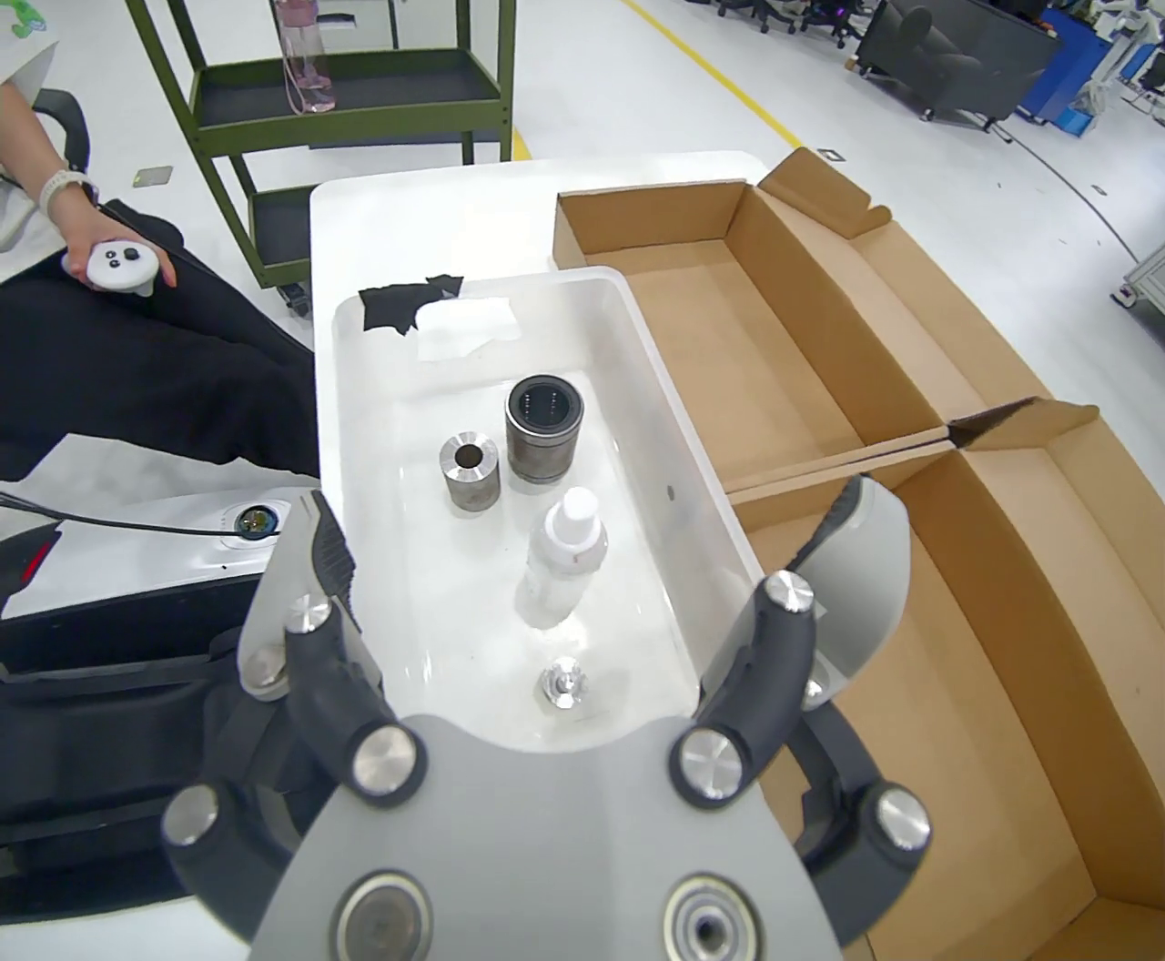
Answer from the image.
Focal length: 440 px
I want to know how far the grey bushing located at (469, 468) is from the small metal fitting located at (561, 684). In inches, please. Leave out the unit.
5.9
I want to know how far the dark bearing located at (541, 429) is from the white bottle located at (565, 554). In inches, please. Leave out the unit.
3.9
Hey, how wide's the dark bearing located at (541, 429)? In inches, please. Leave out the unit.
1.8
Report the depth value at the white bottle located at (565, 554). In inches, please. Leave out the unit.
7.7
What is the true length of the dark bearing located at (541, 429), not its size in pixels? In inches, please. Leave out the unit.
3.1
